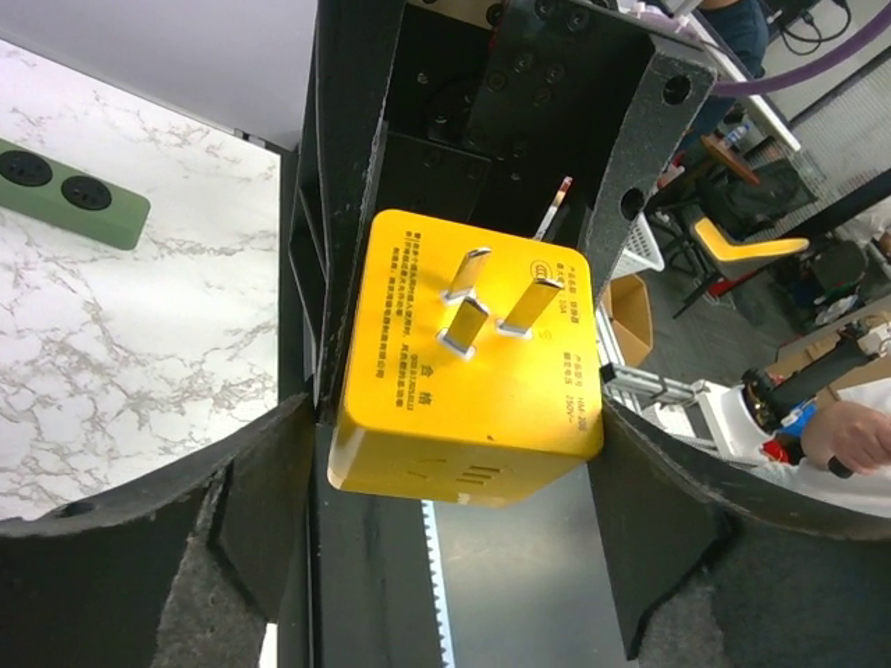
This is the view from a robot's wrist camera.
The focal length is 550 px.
If the robot exchanged the positions of the plug and the green power strip, would the plug appear on the left or right of the green power strip? left
If each object's y is its pixel distance from the top edge of the image, which is nearer zero, the green power strip or the plug? the green power strip
If this photo were flipped upside down, would the plug appear below the green power strip? no
Would the plug need a longer hook than the green power strip to pull it in to the camera? no
Measured horizontally, which is nearer the left border of the photo: the plug or the green power strip? the green power strip
If a second camera were placed far out along the first camera's view direction, facing back at it, which object would it see as more distant, the green power strip or the plug? the plug
